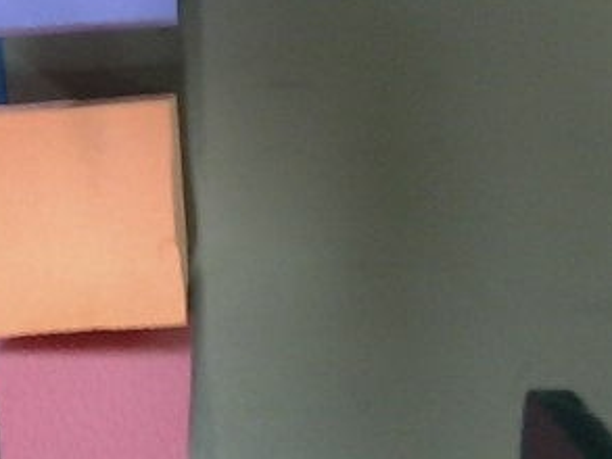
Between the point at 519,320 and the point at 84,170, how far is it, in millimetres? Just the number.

161

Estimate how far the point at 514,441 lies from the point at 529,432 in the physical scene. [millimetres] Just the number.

205

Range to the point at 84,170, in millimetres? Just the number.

255

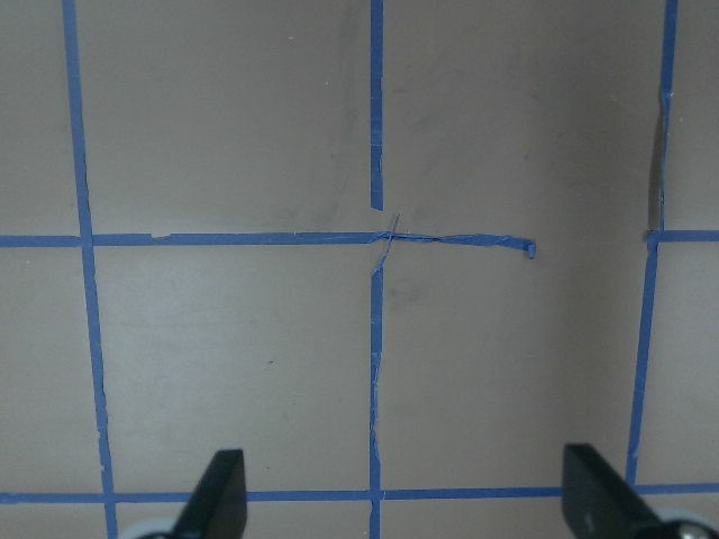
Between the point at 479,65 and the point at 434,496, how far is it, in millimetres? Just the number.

380

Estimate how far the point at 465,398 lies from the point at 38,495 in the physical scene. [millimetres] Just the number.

400

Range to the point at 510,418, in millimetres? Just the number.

471

